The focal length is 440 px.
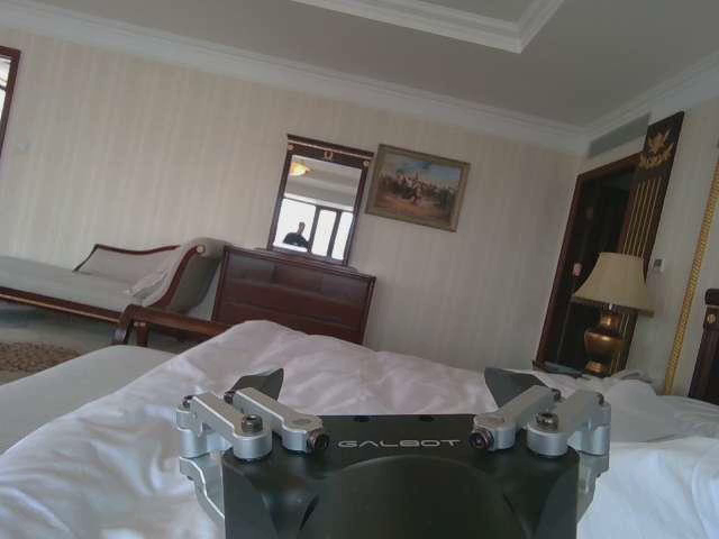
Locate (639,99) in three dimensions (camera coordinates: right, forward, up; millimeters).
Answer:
(1877, 2963, 1179)

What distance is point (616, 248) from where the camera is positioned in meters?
3.158

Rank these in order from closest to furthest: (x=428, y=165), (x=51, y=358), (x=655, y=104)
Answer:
(x=51, y=358)
(x=655, y=104)
(x=428, y=165)

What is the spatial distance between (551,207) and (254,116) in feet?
8.453

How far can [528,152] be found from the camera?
370.4 cm

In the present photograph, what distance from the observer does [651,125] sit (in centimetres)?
279.8

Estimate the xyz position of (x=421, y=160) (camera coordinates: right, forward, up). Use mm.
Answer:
(502, 3671, 947)

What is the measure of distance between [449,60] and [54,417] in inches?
118.38

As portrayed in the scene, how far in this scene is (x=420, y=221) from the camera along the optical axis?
3688mm

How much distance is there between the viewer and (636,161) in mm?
2921

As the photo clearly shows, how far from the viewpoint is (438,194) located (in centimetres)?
368.6

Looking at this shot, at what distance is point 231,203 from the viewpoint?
362.4 cm

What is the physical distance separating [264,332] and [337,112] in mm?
2567

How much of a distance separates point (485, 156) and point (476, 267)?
36.66 inches

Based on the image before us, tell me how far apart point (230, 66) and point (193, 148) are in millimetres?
733

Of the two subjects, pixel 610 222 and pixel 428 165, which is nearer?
pixel 610 222

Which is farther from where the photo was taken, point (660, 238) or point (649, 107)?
point (649, 107)

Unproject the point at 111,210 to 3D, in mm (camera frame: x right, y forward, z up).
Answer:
(-2024, 3581, 519)

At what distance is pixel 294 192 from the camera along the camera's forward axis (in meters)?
3.610

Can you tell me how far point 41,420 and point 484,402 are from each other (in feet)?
3.742

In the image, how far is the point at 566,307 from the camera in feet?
11.748

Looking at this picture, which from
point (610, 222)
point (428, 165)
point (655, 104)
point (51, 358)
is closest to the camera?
point (51, 358)

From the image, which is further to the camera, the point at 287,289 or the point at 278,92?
the point at 278,92
